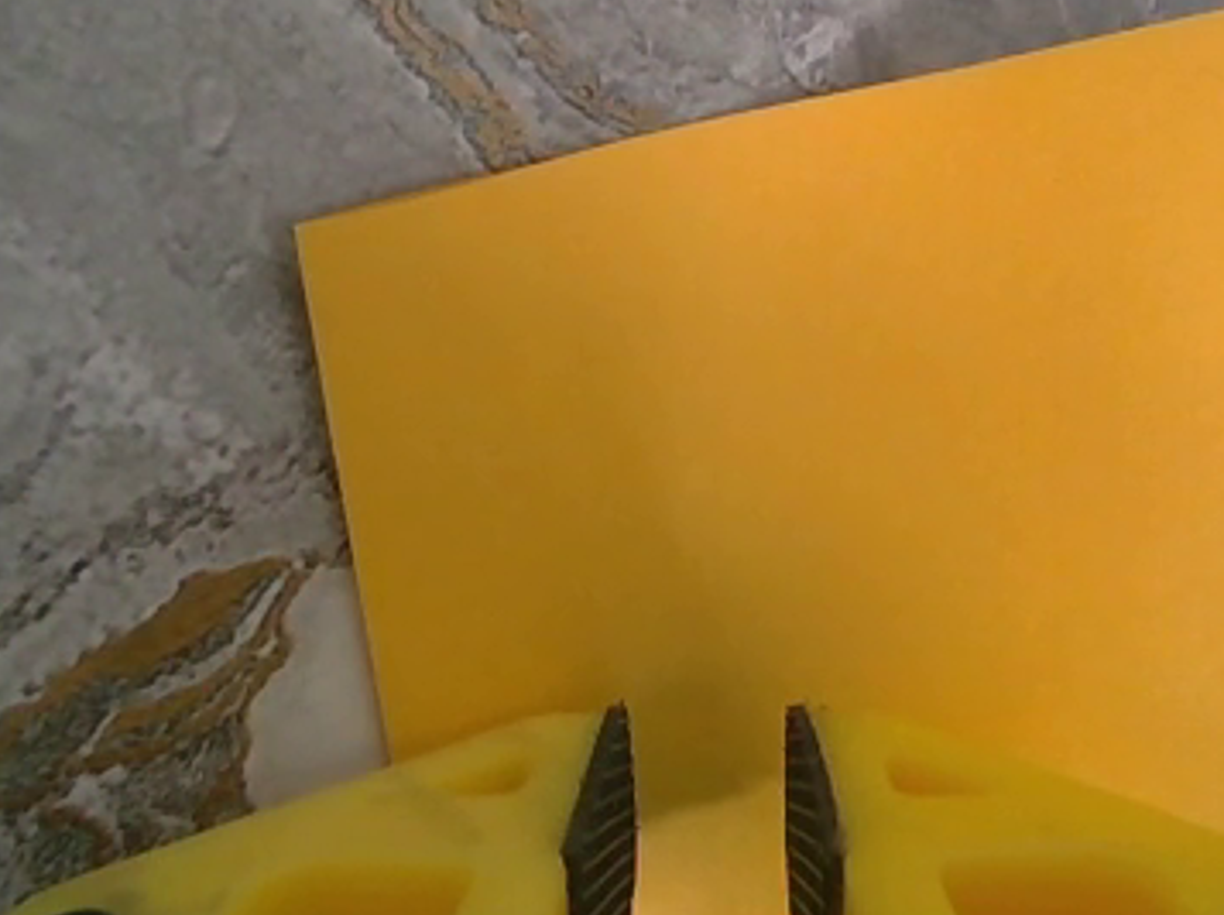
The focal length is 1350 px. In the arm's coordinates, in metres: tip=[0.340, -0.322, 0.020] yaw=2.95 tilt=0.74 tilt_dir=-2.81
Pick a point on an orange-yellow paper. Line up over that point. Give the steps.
Orange-yellow paper: at (1030, 409)
Spot straight below the gripper: (660, 755)
Gap right in the image: about 0.039 m
Gap up in the image: about 0.021 m
Image right, in the arm's axes = (cos(yaw), sin(yaw)) = (cos(2.95), sin(2.95)) = (-0.982, 0.190)
Image up, in the arm's axes = (-sin(yaw), cos(yaw)) = (-0.190, -0.982)
Move = gap right * image right + gap up * image up = 0.039 * (-0.982, 0.190) + 0.021 * (-0.190, -0.982) = (-0.042, -0.013) m
Target = tip + move = (0.340, -0.322) + (-0.042, -0.013) = (0.298, -0.335) m
Distance to move = sqrt((-0.042)^2 + (-0.013)^2) = 0.044 m
Lined up before moving (within 0.02 m)? 0.044 >= 0.02, so no
